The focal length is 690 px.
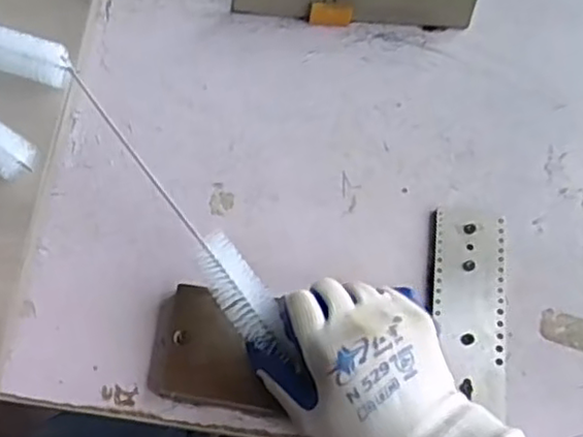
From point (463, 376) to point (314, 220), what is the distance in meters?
0.152

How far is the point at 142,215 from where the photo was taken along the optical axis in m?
0.523

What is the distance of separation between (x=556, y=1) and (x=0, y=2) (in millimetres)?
486

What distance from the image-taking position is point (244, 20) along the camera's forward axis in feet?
2.017

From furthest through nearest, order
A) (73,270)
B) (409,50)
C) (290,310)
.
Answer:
(409,50) > (73,270) > (290,310)

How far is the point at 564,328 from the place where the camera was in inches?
19.89

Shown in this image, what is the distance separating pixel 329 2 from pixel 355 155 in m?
0.138

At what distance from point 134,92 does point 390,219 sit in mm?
234

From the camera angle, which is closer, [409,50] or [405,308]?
[405,308]

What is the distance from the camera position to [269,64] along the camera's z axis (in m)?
0.593

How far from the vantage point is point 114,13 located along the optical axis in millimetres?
606

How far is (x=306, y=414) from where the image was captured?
415 millimetres

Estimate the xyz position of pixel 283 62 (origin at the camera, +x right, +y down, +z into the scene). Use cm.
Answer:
(-0.9, -13.1, 59.5)

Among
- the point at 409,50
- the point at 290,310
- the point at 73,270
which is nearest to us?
the point at 290,310

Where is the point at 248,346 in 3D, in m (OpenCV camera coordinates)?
(-0.029, 0.083, 0.447)

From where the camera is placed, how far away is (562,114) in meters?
0.584

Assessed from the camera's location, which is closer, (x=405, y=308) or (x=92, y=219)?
(x=405, y=308)

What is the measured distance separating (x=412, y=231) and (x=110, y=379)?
24.5cm

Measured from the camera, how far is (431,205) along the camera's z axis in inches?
21.27

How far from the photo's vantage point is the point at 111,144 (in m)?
0.547

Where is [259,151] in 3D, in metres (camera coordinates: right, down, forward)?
(-0.027, -0.053, 0.556)

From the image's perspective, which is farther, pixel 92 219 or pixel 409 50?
pixel 409 50

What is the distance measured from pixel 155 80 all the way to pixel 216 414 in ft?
0.929
